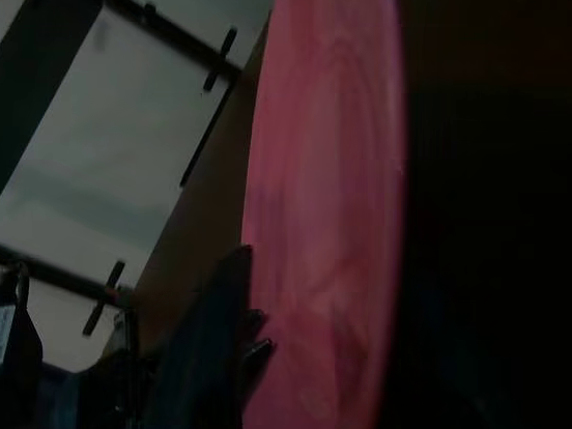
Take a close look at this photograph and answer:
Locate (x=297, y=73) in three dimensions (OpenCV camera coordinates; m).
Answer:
(0.005, -0.060, 0.178)

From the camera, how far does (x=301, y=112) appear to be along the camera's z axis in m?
0.179

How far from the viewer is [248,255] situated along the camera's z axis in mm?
110

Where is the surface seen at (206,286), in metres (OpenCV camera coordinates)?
(-0.017, 0.015, 0.088)

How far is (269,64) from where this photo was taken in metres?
0.209

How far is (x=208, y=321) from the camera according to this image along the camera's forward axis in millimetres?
76

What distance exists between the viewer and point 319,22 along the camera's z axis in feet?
0.492

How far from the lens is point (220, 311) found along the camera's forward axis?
0.257 ft

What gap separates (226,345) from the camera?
73 millimetres

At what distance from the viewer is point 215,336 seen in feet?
0.241

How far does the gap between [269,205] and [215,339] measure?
0.136 metres

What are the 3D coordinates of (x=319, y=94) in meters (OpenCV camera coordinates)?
(0.012, -0.045, 0.158)

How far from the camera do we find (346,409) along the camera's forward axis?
83 millimetres

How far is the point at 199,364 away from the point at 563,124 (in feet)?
0.525
